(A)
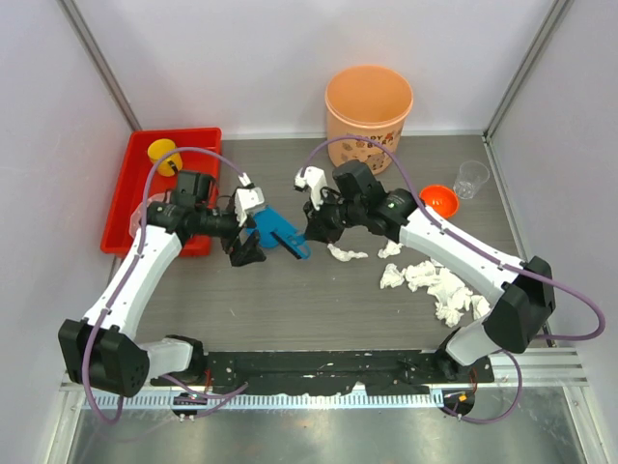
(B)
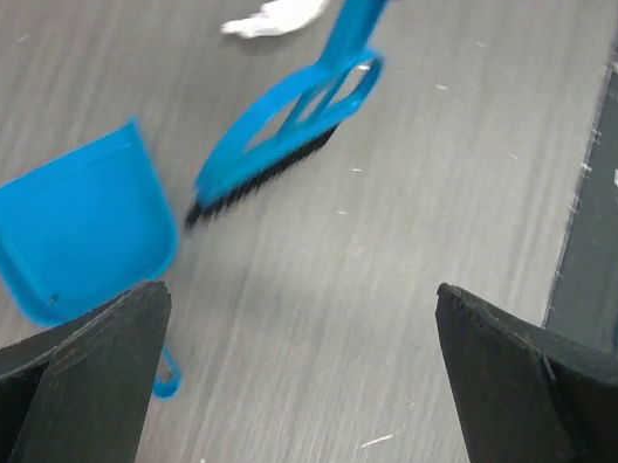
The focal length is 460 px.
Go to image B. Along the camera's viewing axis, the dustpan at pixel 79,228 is 12.8 inches out.
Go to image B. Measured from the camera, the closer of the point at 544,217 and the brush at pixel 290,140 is the brush at pixel 290,140.
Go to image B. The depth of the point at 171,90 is 13.4 inches.
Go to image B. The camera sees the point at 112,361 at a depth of 4.1 inches.
